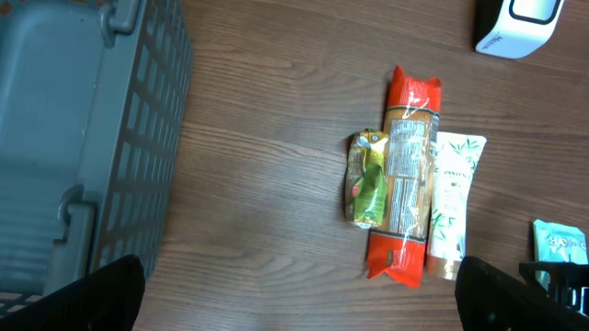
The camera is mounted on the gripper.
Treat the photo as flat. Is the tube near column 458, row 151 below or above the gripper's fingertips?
above
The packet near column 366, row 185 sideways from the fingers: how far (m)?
0.093 metres to the right
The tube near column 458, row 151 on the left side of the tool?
no
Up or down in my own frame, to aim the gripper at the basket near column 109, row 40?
up
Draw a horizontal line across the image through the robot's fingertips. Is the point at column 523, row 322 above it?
no
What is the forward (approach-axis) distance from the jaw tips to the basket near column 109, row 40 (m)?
approximately 0.108 metres
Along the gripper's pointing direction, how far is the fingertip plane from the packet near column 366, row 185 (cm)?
approximately 27.1 centimetres
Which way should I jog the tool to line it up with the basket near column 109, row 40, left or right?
left
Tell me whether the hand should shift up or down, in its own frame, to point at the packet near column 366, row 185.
down
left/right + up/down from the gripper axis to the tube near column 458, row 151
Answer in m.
0.240 metres to the right / 0.101 metres down
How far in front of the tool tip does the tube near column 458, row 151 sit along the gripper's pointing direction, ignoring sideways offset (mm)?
approximately 334 millimetres
